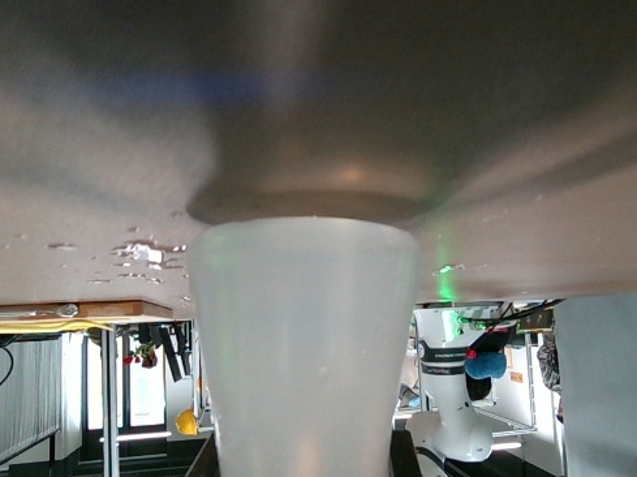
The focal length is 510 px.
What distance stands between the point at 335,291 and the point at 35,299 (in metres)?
0.419

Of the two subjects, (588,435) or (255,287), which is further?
(588,435)

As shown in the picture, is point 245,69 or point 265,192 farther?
point 265,192

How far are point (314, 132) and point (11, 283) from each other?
0.304 metres

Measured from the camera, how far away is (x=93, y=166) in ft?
0.331

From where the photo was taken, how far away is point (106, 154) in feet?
0.309

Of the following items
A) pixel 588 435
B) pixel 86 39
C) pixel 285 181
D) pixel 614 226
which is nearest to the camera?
pixel 86 39

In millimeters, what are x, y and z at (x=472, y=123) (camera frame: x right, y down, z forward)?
(26, -19, 85)

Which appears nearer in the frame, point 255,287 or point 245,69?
point 245,69

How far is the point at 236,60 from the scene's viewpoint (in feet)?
0.208

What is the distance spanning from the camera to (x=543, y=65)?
66mm

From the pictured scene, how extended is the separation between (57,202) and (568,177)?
0.125 m

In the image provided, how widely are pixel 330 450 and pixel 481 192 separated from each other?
0.077 meters

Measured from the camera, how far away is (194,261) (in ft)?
0.455

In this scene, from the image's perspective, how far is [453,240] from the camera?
0.212 m

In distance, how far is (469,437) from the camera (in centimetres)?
119.6

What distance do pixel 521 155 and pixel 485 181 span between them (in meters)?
0.020

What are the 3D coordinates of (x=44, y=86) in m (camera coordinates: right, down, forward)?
(-0.036, -0.020, 0.068)

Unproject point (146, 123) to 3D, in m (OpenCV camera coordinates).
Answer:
(-0.027, -0.018, 0.081)

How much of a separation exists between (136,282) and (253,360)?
23.4 cm

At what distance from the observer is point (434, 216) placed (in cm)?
16.3

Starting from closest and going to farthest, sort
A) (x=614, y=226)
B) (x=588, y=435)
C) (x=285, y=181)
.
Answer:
(x=285, y=181) → (x=614, y=226) → (x=588, y=435)

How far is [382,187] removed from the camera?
0.406 ft
